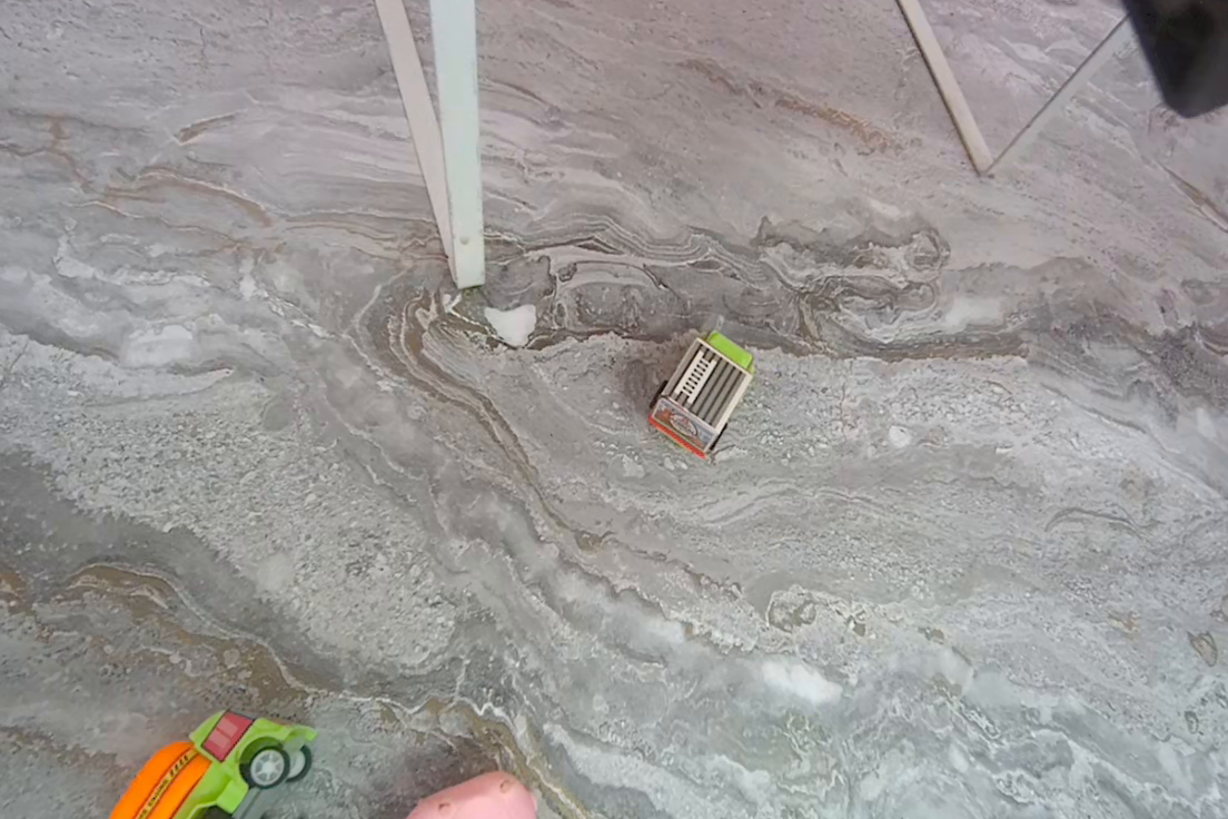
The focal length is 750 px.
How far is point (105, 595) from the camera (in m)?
0.249
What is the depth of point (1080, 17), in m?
0.468
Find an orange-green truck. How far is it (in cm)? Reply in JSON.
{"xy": [210, 797], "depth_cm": 21.8}
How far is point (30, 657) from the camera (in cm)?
23.9
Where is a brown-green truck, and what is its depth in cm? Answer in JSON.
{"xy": [702, 396], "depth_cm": 28.3}
